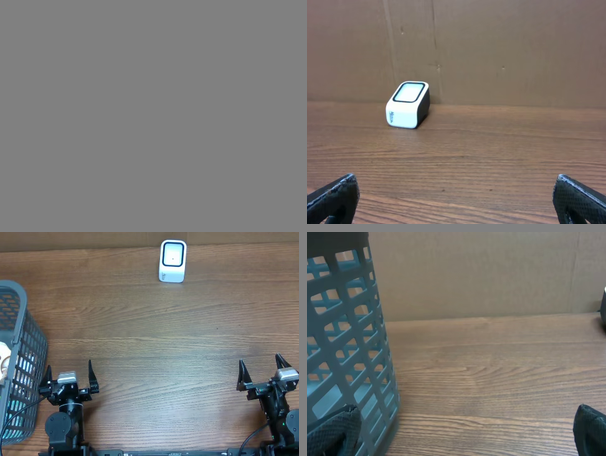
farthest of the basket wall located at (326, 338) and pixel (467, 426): pixel (467, 426)
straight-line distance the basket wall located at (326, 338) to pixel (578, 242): 580 millimetres
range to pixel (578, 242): 488 millimetres
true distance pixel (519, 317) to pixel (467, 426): 393 millimetres
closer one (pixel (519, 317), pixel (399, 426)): pixel (399, 426)
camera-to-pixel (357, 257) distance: 184 millimetres
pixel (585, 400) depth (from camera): 297 millimetres
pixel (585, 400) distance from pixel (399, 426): 285 millimetres
